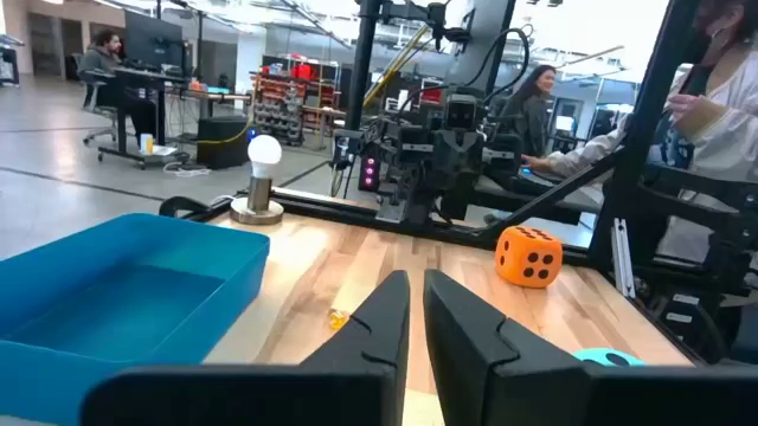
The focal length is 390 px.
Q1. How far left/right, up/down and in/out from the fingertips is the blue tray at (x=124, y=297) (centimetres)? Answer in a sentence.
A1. Move the gripper 28.9 centimetres left, 16.7 centimetres down and 25.8 centimetres forward.

